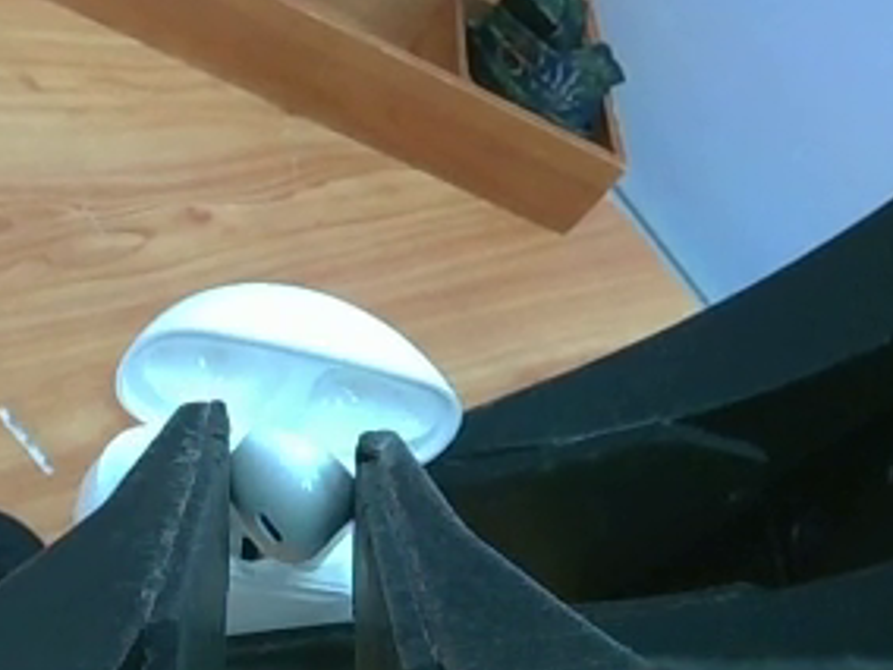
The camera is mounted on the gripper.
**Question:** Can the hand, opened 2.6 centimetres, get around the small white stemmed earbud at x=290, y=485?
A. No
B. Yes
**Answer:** B. Yes

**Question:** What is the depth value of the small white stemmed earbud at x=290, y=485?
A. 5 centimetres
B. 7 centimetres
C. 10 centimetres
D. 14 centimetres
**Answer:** D. 14 centimetres

